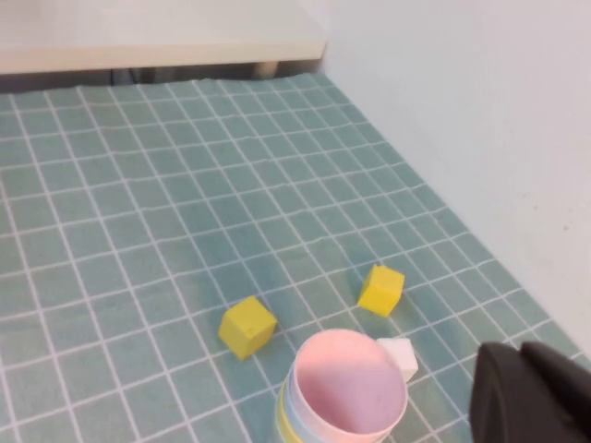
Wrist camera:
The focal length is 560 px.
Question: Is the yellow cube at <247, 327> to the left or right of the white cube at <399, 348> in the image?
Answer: Left

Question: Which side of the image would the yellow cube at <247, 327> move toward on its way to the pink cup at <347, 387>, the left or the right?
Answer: Right

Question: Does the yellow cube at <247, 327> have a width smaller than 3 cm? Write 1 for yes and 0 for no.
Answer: 0

